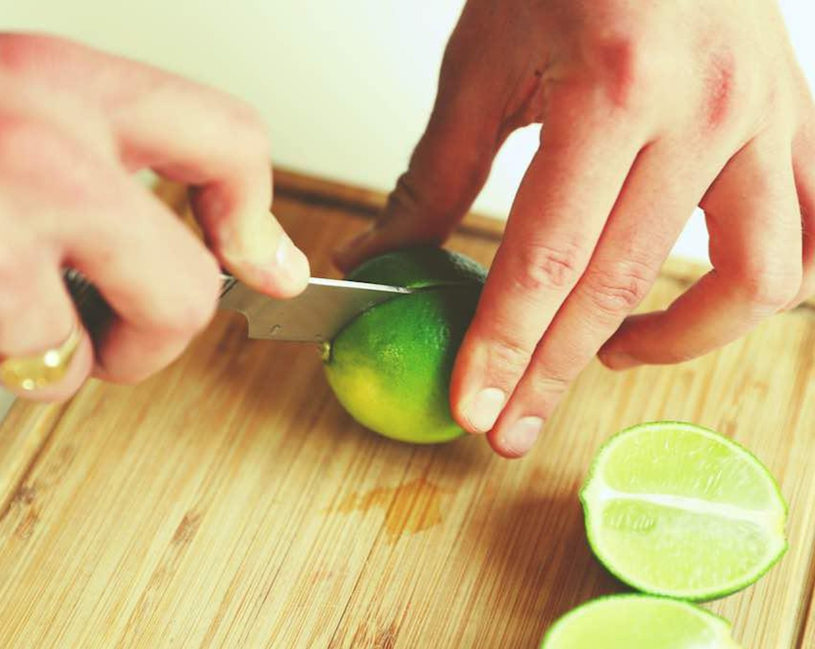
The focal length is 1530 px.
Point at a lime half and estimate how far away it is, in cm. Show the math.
Position in the image: (683, 511)
Endpoints: (588, 478), (786, 547)
Apparent span = √((786 − 588)² + (547 − 478)²) = 210 px
True span ≈ 5.9 cm
Distance = focal length × true span ÷ apparent span = 1530 × 5.9 ÷ 210 = 43.0 cm
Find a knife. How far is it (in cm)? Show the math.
Position in the image: (263, 307)
Endpoints: (75, 303), (415, 291)
Apparent span = √((415 − 75)² + (303 − 291)²) = 340 px
True span ≈ 9.6 cm
Distance = focal length × true span ÷ apparent span = 1530 × 9.6 ÷ 340 = 43.2 cm
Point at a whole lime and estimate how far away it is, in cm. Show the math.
Position in the image: (406, 345)
Endpoints: (380, 433), (435, 248)
Apparent span = √((435 − 380)² + (433 − 248)²) = 193 px
True span ≈ 5.5 cm
Distance = focal length × true span ÷ apparent span = 1530 × 5.5 ÷ 193 = 43.6 cm
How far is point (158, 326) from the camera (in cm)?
35.4
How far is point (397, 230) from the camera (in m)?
0.483
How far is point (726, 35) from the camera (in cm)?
41.4
